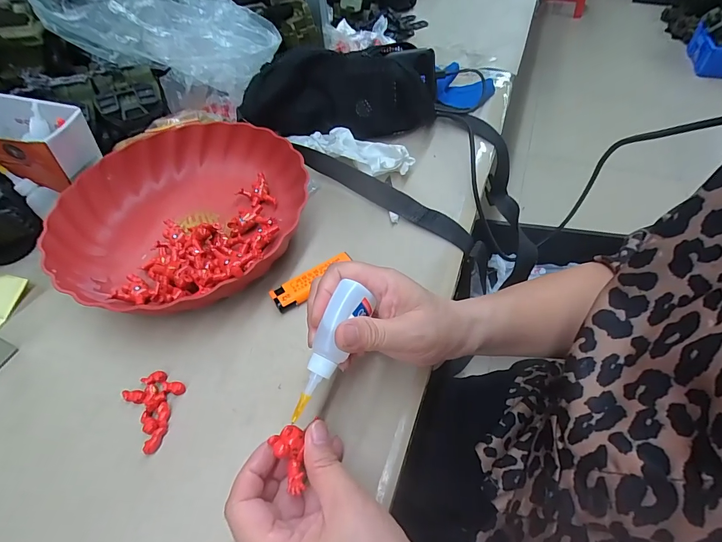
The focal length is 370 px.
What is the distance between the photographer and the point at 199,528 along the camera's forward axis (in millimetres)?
231

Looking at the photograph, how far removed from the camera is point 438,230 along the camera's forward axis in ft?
1.244

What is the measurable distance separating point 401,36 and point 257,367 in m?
0.734

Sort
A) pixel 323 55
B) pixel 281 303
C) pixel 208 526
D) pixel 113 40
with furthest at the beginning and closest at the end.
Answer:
1. pixel 323 55
2. pixel 113 40
3. pixel 281 303
4. pixel 208 526

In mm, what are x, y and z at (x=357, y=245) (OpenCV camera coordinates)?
(-4, -27, 385)

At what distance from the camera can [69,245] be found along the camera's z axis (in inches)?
14.11

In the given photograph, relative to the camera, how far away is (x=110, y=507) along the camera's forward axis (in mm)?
242

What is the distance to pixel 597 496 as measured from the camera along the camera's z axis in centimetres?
18.9

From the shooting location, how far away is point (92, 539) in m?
0.231

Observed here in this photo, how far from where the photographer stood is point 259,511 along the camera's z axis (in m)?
0.190

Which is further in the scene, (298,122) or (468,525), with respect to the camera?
(298,122)

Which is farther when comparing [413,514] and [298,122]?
[298,122]

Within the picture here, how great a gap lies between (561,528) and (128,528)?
258mm

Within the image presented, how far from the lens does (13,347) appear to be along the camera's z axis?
316 millimetres

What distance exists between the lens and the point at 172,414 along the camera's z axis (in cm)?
27.8

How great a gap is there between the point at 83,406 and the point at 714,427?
0.390m

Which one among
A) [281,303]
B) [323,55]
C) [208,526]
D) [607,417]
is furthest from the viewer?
[323,55]

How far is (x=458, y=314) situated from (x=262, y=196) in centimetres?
25.6

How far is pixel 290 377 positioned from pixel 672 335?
247 mm

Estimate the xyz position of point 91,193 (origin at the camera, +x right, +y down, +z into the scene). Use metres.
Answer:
(-0.291, -0.084, 0.398)

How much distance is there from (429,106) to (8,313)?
0.506 meters

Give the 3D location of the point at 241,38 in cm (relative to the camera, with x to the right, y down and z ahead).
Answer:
(-13.7, -26.7, 42.3)
